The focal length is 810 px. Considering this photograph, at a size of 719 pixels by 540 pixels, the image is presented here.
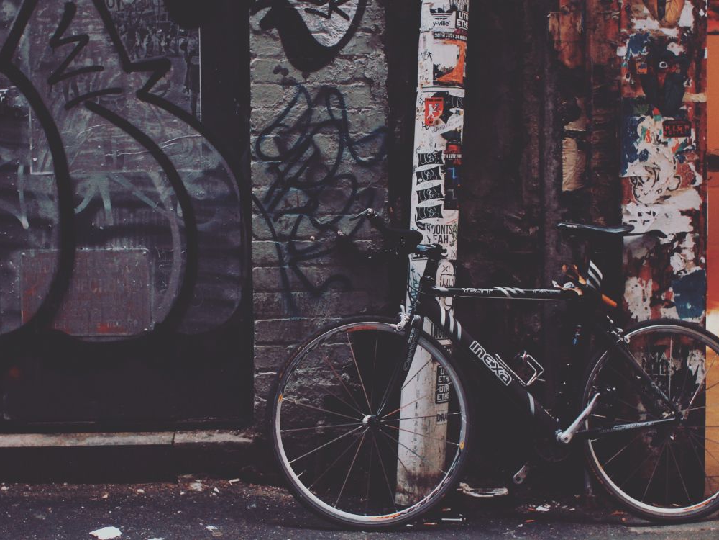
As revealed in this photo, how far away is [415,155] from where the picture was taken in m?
3.44

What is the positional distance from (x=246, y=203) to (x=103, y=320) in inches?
34.3

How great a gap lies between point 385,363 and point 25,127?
1992 millimetres

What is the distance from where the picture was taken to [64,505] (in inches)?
135

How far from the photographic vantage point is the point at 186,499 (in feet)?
11.6

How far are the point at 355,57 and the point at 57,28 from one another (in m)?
1.38

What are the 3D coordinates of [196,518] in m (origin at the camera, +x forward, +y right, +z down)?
(3.33, -0.67, 1.03)

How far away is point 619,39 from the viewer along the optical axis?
364 cm

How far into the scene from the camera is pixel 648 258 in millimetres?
3659

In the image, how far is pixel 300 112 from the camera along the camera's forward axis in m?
3.67

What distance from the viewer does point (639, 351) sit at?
11.8 feet

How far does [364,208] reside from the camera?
3.71 m

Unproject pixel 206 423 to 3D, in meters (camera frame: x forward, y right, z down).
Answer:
(3.84, -0.73, 0.73)

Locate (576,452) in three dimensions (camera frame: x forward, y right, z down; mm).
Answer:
(3693, 973, 817)

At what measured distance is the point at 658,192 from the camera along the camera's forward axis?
3644 millimetres

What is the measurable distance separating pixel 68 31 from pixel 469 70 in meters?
1.86

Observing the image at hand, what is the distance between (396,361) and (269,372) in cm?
74

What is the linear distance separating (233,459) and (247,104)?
165 centimetres
